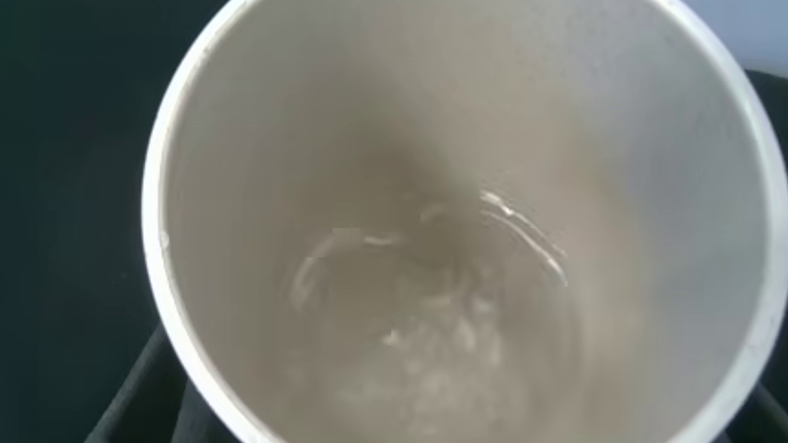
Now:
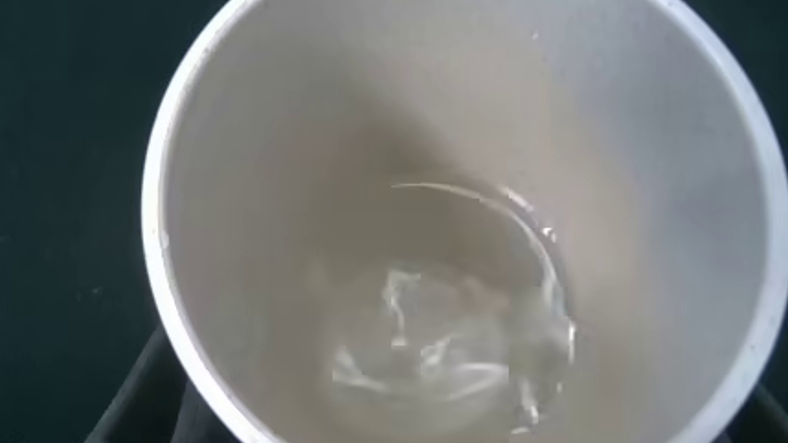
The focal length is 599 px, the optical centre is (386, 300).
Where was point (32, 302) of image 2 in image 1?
[141, 327]
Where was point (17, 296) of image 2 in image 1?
[131, 322]
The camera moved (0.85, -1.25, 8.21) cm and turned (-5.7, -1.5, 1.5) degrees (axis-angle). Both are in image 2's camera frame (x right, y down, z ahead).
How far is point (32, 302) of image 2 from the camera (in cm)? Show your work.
Match in image 1: (141, 327)
Lens distortion: small
Corrected for the turn = (141, 327) rotated by (5.7, 1.5, -1.5) degrees = (159, 274)
Parallax in x = 159 - 32 = 127 px
Pixels from centre = 159 - 386 = -227 px
Depth = (focal length * move right - pixels from centre * move ahead) / parallax = (599 * 0.85 - (-227) * 8.21) / 127 = (509.15 - (-1863.67)) / 127 = 2372.82 / 127 = 18.7 cm
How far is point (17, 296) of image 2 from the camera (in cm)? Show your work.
Match in image 1: (131, 322)
Lens distortion: small
Corrected for the turn = (131, 322) rotated by (5.7, 1.5, -1.5) degrees = (149, 269)
Parallax in x = 149 - 17 = 132 px
Pixels from centre = 149 - 386 = -237 px
Depth = (focal length * move right - pixels from centre * move ahead) / parallax = (599 * 0.85 - (-237) * 8.21) / 132 = (509.15 - (-1945.77)) / 132 = 2454.92 / 132 = 18.6 cm
